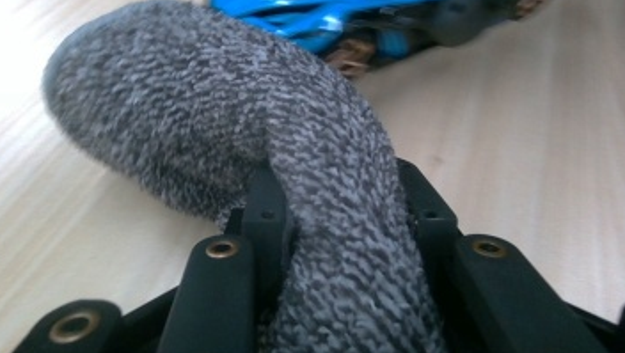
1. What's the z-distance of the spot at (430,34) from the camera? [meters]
0.130 m
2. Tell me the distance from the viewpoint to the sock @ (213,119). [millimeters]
89 mm
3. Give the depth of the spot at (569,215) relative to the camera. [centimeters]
15.8 cm
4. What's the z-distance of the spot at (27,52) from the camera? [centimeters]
17.8 cm
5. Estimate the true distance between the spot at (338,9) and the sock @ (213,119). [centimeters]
5.6 cm
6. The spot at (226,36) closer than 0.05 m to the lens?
no
